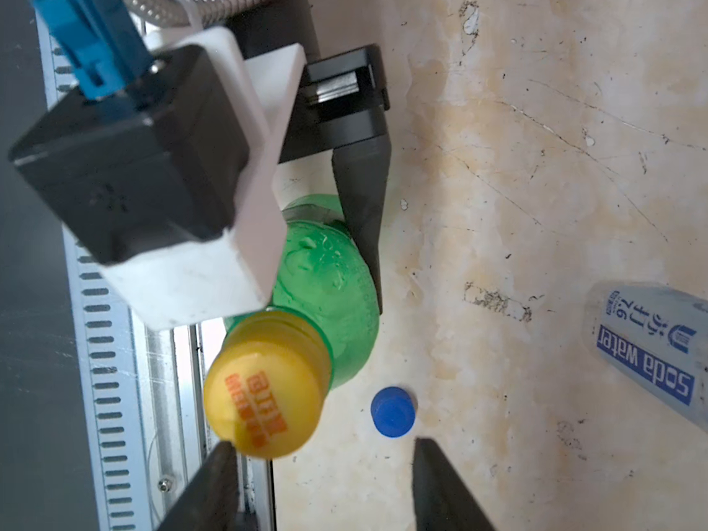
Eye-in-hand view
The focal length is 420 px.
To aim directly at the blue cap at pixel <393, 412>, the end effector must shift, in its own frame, down.
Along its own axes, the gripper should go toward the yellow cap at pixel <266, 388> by 1.5 cm to the left and 1.3 cm up.
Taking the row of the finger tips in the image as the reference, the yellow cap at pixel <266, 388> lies above it.
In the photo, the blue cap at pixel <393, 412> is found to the right of the gripper.
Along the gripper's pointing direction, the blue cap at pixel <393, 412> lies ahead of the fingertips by 16.2 cm.
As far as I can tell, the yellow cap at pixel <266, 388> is 9.9 cm from the camera.
